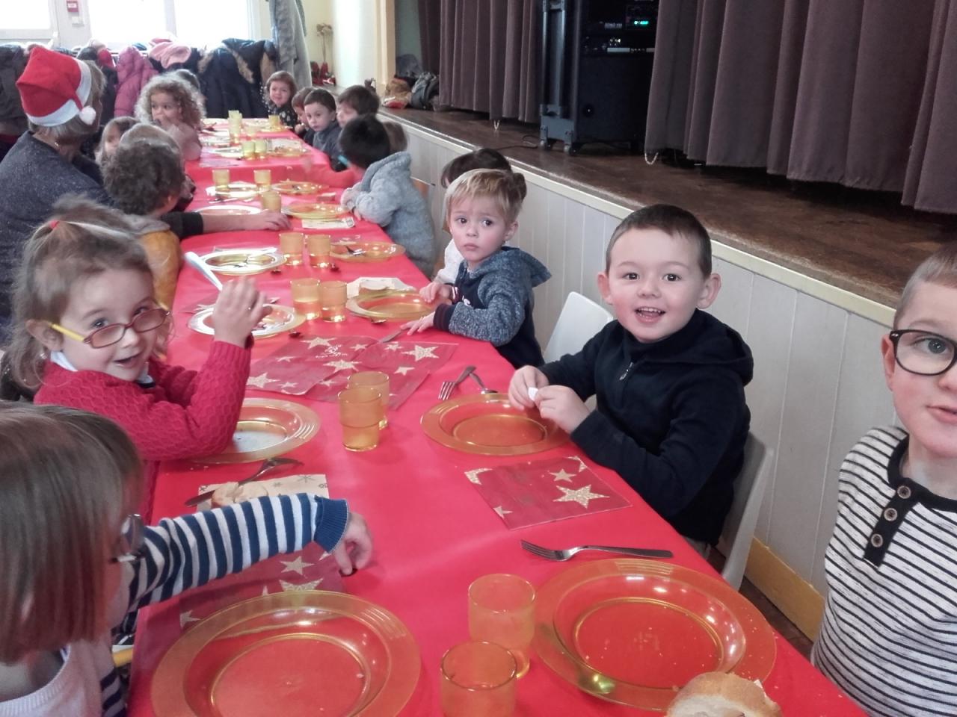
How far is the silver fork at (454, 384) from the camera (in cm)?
151.4
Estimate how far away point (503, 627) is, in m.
0.812
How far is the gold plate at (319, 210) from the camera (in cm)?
312.7
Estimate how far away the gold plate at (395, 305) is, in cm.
202.1
